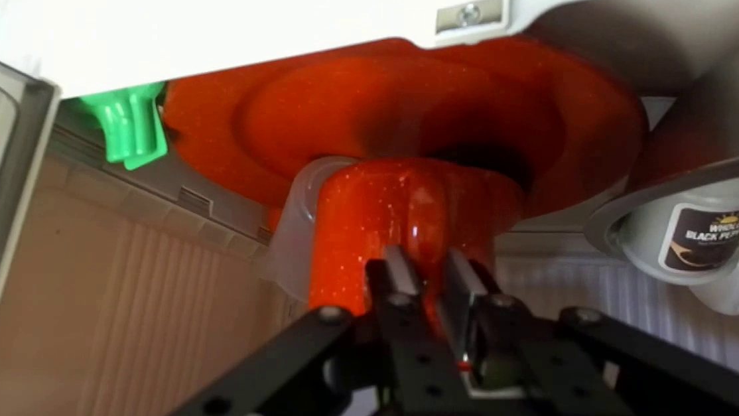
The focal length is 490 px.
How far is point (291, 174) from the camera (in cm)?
35.7
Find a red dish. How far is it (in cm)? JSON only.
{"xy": [330, 109], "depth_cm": 27.2}
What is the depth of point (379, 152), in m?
0.310
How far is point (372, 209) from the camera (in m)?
0.179
